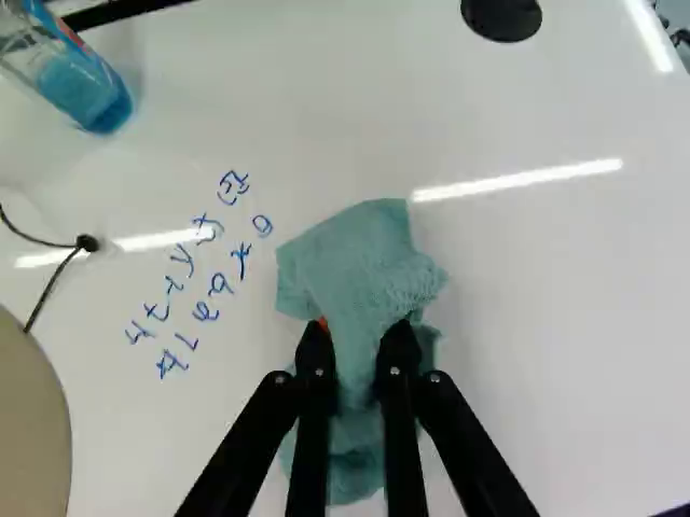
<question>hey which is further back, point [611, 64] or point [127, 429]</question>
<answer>point [611, 64]</answer>
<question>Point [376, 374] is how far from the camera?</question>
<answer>5.1 in</answer>
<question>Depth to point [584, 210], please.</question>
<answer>9.5 in</answer>
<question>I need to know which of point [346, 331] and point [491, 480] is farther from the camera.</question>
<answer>point [346, 331]</answer>
